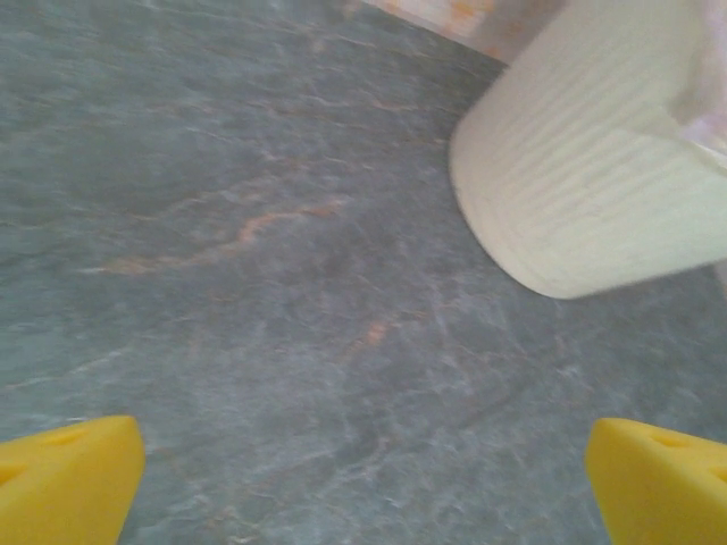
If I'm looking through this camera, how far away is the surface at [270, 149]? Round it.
13 inches

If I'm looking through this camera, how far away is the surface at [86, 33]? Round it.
12 inches

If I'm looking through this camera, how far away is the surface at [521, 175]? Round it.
13 inches

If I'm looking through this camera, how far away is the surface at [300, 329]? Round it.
12 inches

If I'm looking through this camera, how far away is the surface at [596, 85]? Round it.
11 inches

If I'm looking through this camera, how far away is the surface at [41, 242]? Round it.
9 inches

